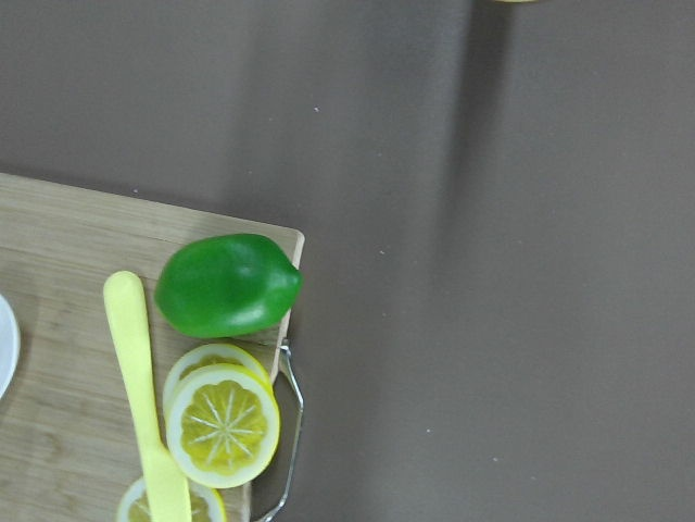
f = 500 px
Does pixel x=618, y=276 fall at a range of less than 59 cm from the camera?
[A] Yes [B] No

A

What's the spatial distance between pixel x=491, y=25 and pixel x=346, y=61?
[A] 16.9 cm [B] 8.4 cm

B

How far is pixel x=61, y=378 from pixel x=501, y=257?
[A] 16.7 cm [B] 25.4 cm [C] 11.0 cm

B

